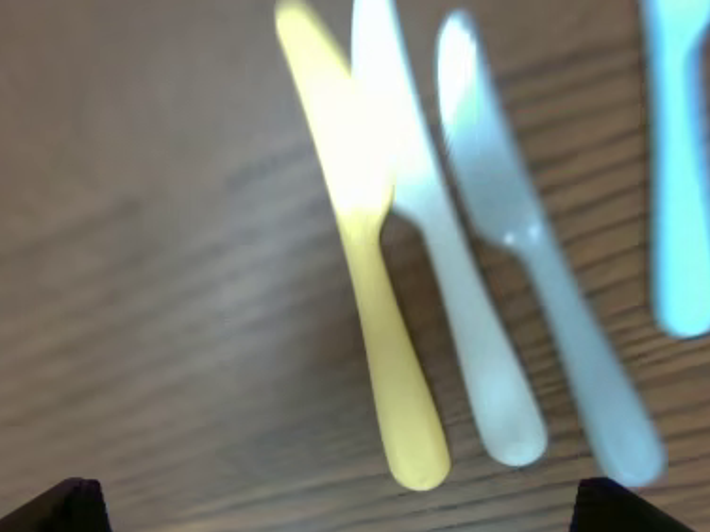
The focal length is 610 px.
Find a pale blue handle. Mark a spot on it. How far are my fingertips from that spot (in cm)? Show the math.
Where the fingertips would meet: at (329, 505), depth ~ 9.5 cm
Pale blue handle: at (690, 246), depth ~ 20.3 cm
Forward = object depth - fingertip depth = 20.3 - 9.5 = 10.8 cm
Right of the fingertips ~ 12.0 cm
Down from the fingertips ~ -4.6 cm
Total distance = sqrt(forward**2 + right**2 + down**2) = sqrt(10.8**2 + 12.0**2 + (-4.6)**2) = 16.8 cm
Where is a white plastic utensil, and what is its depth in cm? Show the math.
Pixel: (507, 210)
Opposite edges: (438, 47), (636, 486)
Size in the image = sqrt((636 - 438)**2 + (486 - 47)**2) = 482 px
Real size ~ 16.9 cm
Distance from the camera = focal length * real size / size in the image = 610 * 16.9 / 482 = 21.4 cm
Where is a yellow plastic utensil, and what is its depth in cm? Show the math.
Pixel: (359, 178)
Opposite edges: (310, 8), (433, 487)
Size in the image = sqrt((433 - 310)**2 + (487 - 8)**2) = 495 px
Real size ~ 17.5 cm
Distance from the camera = focal length * real size / size in the image = 610 * 17.5 / 495 = 21.6 cm
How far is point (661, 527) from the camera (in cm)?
7.3
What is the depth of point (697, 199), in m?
0.202
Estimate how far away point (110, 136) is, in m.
0.216
